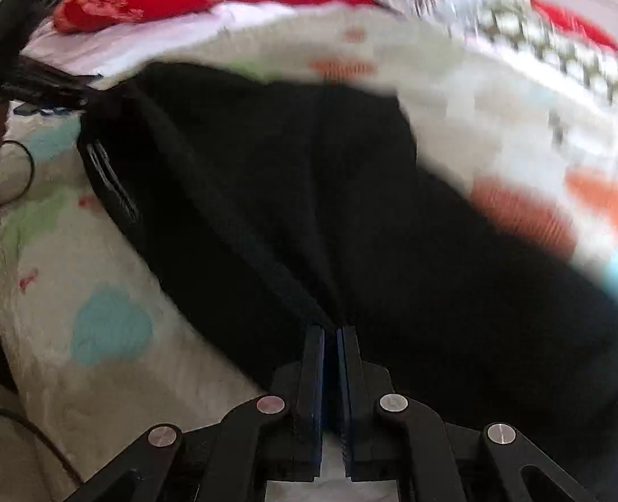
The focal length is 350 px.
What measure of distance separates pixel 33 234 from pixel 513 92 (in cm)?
56.6

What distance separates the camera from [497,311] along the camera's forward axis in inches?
5.31

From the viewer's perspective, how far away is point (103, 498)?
4.6 cm

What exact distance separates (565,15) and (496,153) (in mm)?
991

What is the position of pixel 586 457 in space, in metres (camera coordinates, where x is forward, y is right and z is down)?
(0.097, 0.120, 0.093)

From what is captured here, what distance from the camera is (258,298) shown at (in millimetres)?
153

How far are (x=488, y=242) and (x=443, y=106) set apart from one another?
25.2cm

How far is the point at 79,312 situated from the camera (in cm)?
18.2

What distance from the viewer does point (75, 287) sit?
7.66 inches

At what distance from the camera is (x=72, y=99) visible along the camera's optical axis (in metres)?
0.21

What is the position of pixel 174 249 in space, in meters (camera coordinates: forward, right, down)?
(0.186, -0.075, -0.001)

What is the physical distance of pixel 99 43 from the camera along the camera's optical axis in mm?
660

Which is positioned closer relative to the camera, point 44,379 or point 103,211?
point 44,379

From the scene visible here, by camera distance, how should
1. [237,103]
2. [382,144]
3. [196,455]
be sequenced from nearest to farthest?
[196,455] < [382,144] < [237,103]

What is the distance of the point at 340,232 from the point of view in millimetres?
170

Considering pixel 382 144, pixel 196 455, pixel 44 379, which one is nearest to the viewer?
pixel 196 455

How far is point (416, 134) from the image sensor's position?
298 millimetres

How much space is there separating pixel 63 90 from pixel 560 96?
0.62 meters

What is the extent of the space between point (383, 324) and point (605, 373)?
113 millimetres

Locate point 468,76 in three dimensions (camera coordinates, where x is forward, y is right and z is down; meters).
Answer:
(0.402, 0.216, -0.239)

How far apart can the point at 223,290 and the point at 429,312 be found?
9.4 cm

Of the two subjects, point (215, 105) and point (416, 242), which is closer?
point (416, 242)
